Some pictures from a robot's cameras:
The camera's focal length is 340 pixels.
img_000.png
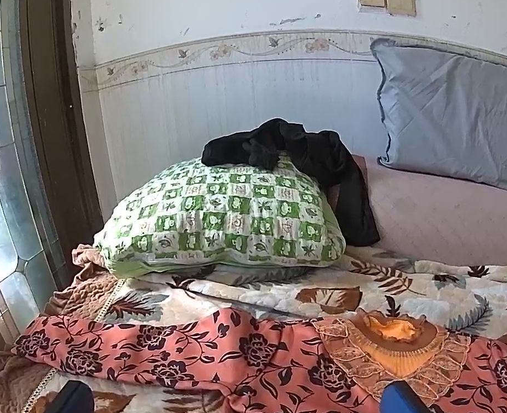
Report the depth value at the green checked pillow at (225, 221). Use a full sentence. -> From the lens, the green checked pillow at (225, 221) is about 26.0 inches away.
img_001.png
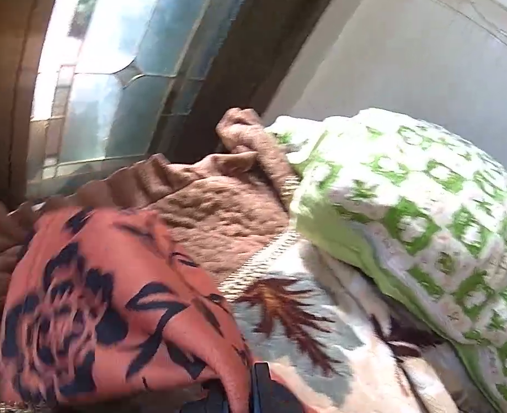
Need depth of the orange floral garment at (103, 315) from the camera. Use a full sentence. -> Along the camera's viewing axis, the orange floral garment at (103, 315) is 3.8 inches out.
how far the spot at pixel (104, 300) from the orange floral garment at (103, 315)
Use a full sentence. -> The real-world distance between the spot at pixel (104, 300) and the orange floral garment at (103, 315) is approximately 0.2 inches.
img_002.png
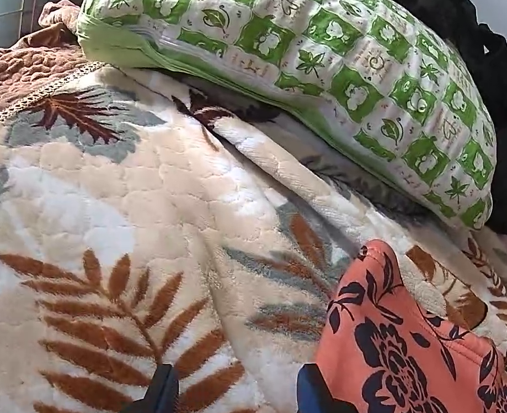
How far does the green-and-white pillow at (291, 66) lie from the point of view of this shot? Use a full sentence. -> Looking through the camera, the green-and-white pillow at (291, 66) is about 11.4 inches away.
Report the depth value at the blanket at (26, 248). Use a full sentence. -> The distance between the lens and the blanket at (26, 248) is 6.3 inches.
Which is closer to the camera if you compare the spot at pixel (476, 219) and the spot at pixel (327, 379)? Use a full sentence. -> Weighing the spot at pixel (476, 219) against the spot at pixel (327, 379) for camera distance, the nearer is the spot at pixel (327, 379).
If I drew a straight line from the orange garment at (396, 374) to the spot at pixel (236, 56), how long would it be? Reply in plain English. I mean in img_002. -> Straight-line distance, the orange garment at (396, 374) to the spot at pixel (236, 56): 10.9 inches.
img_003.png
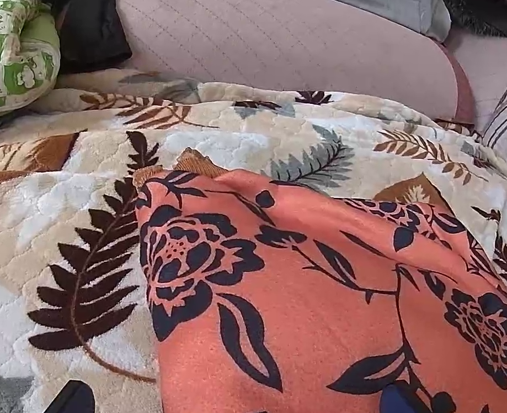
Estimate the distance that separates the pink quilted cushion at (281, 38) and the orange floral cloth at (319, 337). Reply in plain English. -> Straight-line distance, the pink quilted cushion at (281, 38) to the orange floral cloth at (319, 337): 18.5 inches.
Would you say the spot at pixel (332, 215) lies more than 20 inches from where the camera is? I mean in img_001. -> No.
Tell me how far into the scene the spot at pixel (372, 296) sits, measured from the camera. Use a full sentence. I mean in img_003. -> The distance between the lens and the spot at pixel (372, 296) is 5.2 inches.
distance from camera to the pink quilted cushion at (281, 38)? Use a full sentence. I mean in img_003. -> The pink quilted cushion at (281, 38) has a depth from the camera of 18.4 inches.
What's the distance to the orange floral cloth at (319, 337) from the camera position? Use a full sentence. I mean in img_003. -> From where the picture was taken, the orange floral cloth at (319, 337) is about 4.3 inches away.
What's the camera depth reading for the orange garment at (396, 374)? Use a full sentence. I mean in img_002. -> The distance between the lens and the orange garment at (396, 374) is 6.2 inches.
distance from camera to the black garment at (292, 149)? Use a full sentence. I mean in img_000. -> The black garment at (292, 149) sits 31.8 inches from the camera.
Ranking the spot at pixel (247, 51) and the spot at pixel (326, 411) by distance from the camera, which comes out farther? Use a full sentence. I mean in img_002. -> Of the spot at pixel (247, 51) and the spot at pixel (326, 411), the camera is farther from the spot at pixel (247, 51).
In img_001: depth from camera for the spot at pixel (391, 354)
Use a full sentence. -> Looking through the camera, the spot at pixel (391, 354) is about 11.0 inches away.
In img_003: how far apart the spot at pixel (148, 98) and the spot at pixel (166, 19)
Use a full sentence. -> Taking depth into account, the spot at pixel (148, 98) and the spot at pixel (166, 19) are 4.9 inches apart.
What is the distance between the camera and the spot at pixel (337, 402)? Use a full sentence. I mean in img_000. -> The distance from the camera to the spot at pixel (337, 402) is 15.0 inches.
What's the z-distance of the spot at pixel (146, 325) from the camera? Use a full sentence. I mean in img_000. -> Seen from the camera, the spot at pixel (146, 325) lies at a depth of 21.0 inches.
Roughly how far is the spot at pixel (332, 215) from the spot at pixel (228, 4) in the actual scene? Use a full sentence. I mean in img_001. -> The distance from the spot at pixel (332, 215) to the spot at pixel (228, 4) is 20.9 inches.
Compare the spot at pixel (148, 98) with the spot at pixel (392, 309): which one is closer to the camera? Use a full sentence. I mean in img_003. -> Comparing the spot at pixel (148, 98) with the spot at pixel (392, 309), the nearer to the camera is the spot at pixel (392, 309).
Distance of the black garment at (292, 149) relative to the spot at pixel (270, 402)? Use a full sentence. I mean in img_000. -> The spot at pixel (270, 402) and the black garment at (292, 149) are 22.9 inches apart.
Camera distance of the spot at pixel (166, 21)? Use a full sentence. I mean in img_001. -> The spot at pixel (166, 21) has a depth from the camera of 21.5 inches.
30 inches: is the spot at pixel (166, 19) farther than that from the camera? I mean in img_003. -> No.
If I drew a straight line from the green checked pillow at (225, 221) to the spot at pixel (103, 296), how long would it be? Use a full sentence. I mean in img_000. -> The distance of the green checked pillow at (225, 221) from the spot at pixel (103, 296) is about 11.8 inches.
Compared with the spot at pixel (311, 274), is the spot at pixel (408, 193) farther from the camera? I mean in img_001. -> No.
